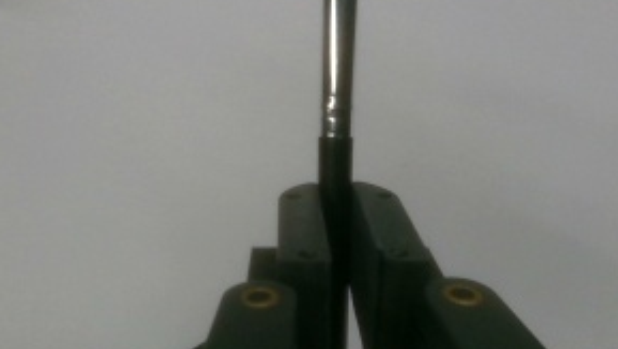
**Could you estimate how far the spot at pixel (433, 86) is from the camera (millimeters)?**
Roughly 236 mm.

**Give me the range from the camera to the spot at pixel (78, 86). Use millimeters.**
Somewhere near 243 mm.

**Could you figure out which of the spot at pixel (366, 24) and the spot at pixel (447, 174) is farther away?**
The spot at pixel (366, 24) is further away.

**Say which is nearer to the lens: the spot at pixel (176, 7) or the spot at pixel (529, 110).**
The closer one is the spot at pixel (529, 110).

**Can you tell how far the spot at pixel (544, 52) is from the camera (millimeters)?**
Around 243 mm.

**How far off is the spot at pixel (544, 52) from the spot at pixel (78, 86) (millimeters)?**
Close to 243 mm.

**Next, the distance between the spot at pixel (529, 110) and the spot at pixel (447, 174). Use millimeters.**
Around 54 mm.

